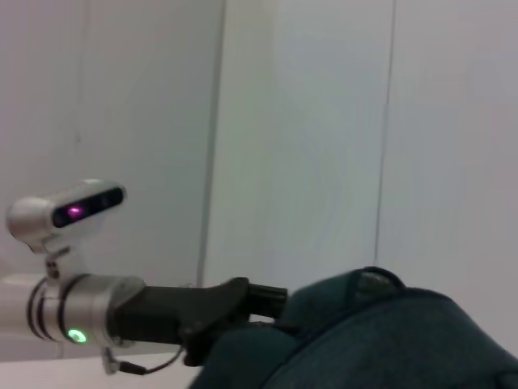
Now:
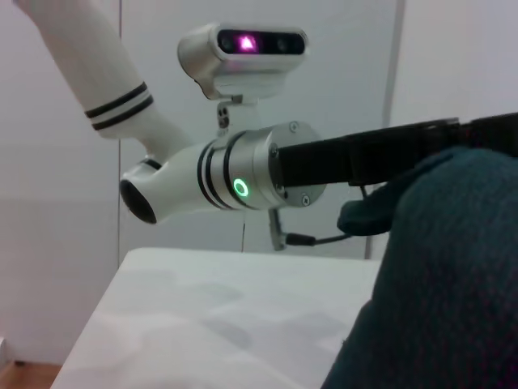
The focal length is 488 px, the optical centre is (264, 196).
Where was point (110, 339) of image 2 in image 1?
out of view
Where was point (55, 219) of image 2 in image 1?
out of view
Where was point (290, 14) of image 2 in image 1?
[110, 125]
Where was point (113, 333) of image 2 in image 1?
out of view
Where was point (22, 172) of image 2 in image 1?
out of view
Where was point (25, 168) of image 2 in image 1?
out of view
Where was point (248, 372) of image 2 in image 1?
out of view
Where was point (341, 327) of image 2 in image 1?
out of view
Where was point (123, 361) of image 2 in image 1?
out of view
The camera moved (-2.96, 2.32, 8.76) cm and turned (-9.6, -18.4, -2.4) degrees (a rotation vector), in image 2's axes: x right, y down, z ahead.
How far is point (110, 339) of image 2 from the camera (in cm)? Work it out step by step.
Match in image 1: out of view, so can't triangulate
Estimated depth: about 47.6 cm
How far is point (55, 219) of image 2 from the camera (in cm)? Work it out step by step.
Match in image 1: out of view, so can't triangulate
Estimated depth: about 119.8 cm
